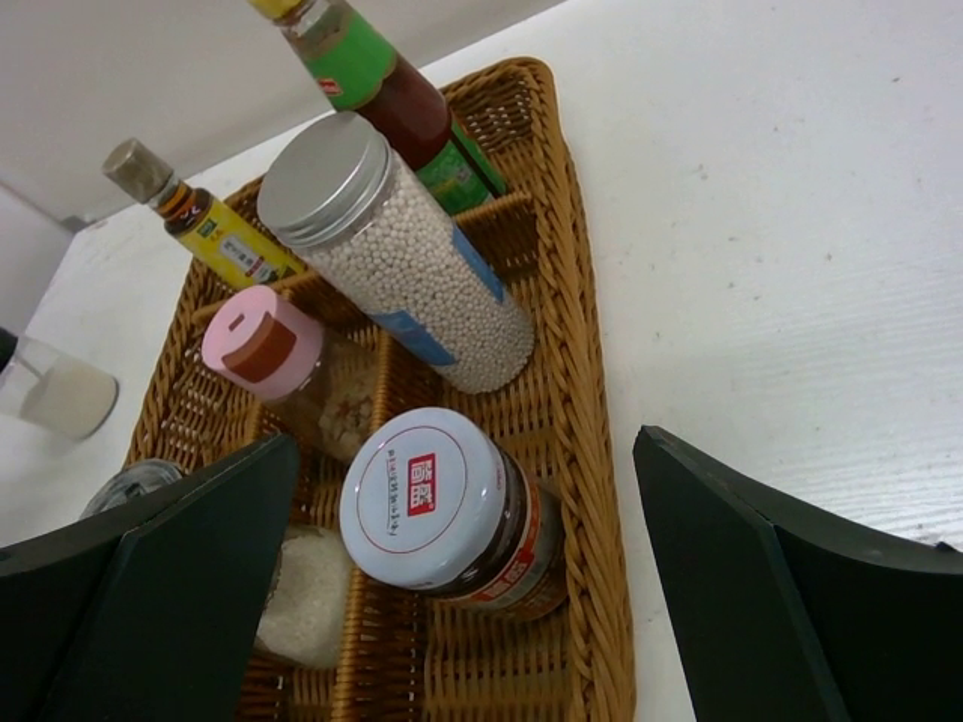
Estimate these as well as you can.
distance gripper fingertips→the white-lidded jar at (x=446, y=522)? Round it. Around 2 inches
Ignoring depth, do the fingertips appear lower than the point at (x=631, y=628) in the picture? No
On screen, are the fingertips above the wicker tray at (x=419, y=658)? Yes
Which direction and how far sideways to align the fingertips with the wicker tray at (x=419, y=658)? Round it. Left: 1 inch
